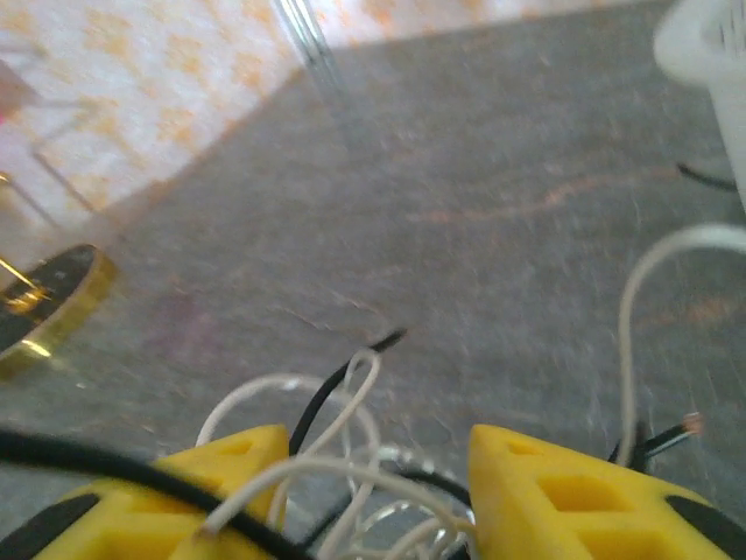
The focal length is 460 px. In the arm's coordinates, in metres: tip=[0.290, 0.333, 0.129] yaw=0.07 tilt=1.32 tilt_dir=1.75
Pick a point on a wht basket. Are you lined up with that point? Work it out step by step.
Wht basket: at (701, 37)
Going straight down, the gripper lands: below the picture
Error right in the picture ≈ 0.120 m
Error up in the picture ≈ 0.126 m
Picture right, in the arm's axes = (cos(yaw), sin(yaw)) = (cos(0.07), sin(0.07)) = (0.998, 0.070)
Picture up, in the arm's axes = (-sin(yaw), cos(yaw)) = (-0.070, 0.998)
Move = error right × picture right + error up × picture up = 0.120 × (0.998, 0.070) + 0.126 × (-0.070, 0.998) = (0.111, 0.134) m
Goal = tip + move = (0.290, 0.333) + (0.111, 0.134) = (0.401, 0.467) m
Length of the move = √(0.111² + 0.134²) = 0.174 m
Lined up (within 0.02 m)? 0.174 ≥ 0.02, so no
